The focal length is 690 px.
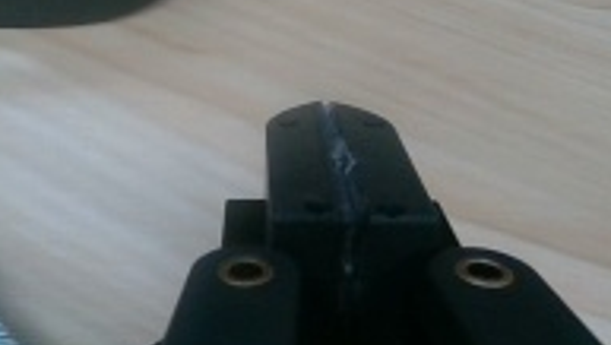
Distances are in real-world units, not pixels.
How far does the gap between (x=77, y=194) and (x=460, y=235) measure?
0.096 meters

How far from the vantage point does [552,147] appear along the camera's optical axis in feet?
0.652

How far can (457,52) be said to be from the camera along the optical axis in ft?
0.701

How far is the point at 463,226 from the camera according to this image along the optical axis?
7.05 inches

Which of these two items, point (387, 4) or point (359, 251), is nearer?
point (359, 251)

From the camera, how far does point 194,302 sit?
6.9cm

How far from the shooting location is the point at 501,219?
18.2 cm

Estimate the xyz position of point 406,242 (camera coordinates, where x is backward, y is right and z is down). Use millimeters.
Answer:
(-80, 11, 8)

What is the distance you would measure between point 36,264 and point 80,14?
7.7cm

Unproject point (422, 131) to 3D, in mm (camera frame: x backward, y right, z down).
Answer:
(-194, 32, -12)

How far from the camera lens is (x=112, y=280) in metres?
0.155

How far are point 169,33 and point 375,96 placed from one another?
2.46 inches

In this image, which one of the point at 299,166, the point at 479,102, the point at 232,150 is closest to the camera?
the point at 299,166

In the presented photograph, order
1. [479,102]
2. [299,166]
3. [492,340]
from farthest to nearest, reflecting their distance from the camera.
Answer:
[479,102] → [299,166] → [492,340]

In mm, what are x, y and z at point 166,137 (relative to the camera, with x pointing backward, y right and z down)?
(-178, -37, -9)

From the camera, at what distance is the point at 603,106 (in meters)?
0.211

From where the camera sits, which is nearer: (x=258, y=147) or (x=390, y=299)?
(x=390, y=299)

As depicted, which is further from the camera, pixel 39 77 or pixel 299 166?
pixel 39 77

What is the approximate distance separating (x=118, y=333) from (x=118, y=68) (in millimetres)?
76

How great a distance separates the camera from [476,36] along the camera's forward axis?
0.219 m

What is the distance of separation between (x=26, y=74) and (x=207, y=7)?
0.188 ft

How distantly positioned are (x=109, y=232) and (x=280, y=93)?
0.062m

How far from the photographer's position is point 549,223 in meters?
0.185
